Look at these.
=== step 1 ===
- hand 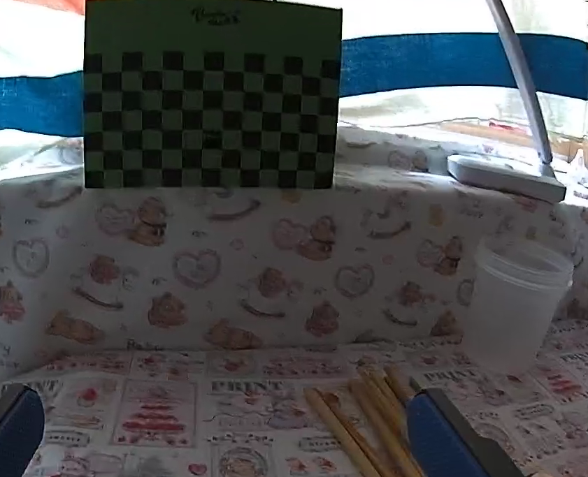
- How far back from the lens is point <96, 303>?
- 30.8 centimeters.
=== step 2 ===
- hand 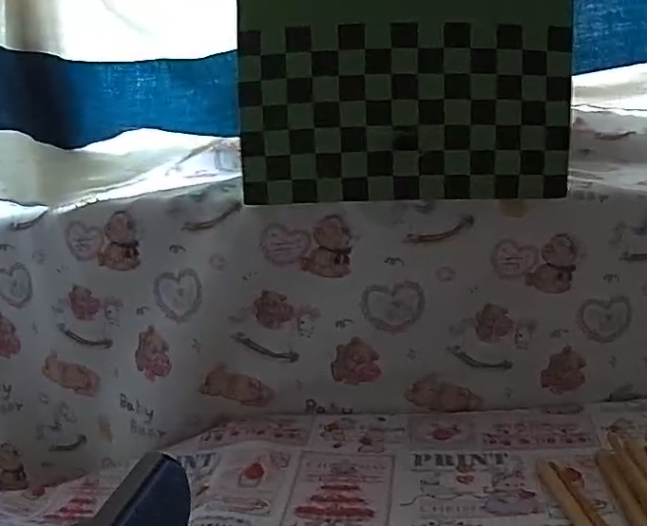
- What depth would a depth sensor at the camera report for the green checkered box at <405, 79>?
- 28.1 centimeters.
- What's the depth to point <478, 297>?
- 33.4 centimeters.
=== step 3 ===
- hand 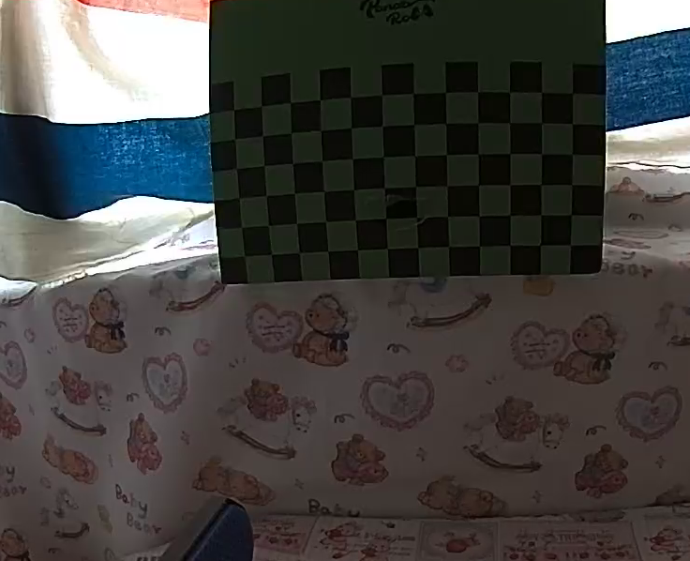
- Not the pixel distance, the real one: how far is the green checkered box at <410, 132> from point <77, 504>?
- 32.0 centimeters.
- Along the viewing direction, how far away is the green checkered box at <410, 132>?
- 23.5 centimeters.
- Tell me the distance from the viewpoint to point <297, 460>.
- 30.3 centimeters.
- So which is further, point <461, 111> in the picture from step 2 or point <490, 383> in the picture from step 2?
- Point <490, 383> in the picture from step 2.
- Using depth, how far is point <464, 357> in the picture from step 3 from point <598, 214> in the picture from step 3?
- 9.5 centimeters.
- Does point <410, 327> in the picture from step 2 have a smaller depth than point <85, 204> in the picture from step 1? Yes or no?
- No.
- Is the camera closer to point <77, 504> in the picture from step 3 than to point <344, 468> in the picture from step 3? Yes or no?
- No.
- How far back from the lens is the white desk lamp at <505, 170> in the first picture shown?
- 40.7 centimeters.
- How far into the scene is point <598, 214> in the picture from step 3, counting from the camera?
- 22.9 centimeters.
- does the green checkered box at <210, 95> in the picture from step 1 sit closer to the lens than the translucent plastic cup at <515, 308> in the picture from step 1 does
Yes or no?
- Yes.
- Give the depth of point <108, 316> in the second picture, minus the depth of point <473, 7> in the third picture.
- 14.8 centimeters.
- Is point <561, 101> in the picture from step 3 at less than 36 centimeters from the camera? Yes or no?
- Yes.
